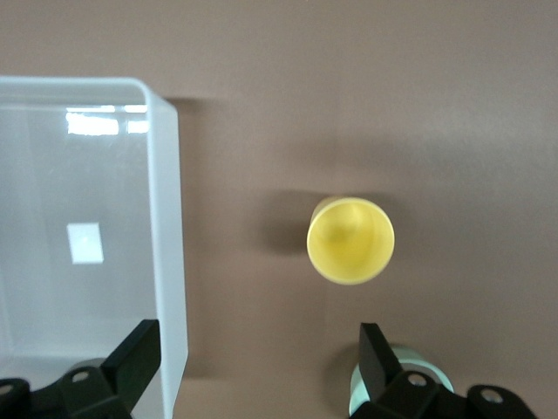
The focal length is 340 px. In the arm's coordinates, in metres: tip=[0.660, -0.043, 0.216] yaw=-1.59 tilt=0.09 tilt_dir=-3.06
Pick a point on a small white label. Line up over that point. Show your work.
Small white label: pixel (84, 235)
Where the gripper would land: (270, 234)
Gap right in the picture ≈ -0.210 m
Gap up in the picture ≈ 0.003 m
Picture right, in the arm's axes = (cos(yaw), sin(yaw)) = (cos(-1.59), sin(-1.59)) = (-0.019, -1.000)
Picture up, in the arm's axes = (-sin(yaw), cos(yaw)) = (1.000, -0.019)
Move = gap right × picture right + gap up × picture up = -0.210 × (-0.019, -1.000) + 0.003 × (1.000, -0.019) = (0.007, 0.210) m
Target = tip + move = (0.660, -0.043) + (0.007, 0.210) = (0.667, 0.167) m
Length of the move = √(0.007² + 0.210²) = 0.210 m
Lined up already (within 0.02 m)? 0.210 ≥ 0.02, so no
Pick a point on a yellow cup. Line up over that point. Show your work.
Yellow cup: pixel (351, 237)
Where the gripper would land: (270, 234)
Gap right in the picture ≈ 0.090 m
Gap up in the picture ≈ -0.005 m
Picture right, in the arm's axes = (cos(yaw), sin(yaw)) = (cos(-1.59), sin(-1.59)) = (-0.019, -1.000)
Picture up, in the arm's axes = (-sin(yaw), cos(yaw)) = (1.000, -0.019)
Move = gap right × picture right + gap up × picture up = 0.090 × (-0.019, -1.000) + (-0.005) × (1.000, -0.019) = (-0.007, -0.090) m
Target = tip + move = (0.660, -0.043) + (-0.007, -0.090) = (0.653, -0.133) m
Length of the move = √((-0.007)² + (-0.090)²) = 0.090 m
Lined up already (within 0.02 m)? 0.090 ≥ 0.02, so no
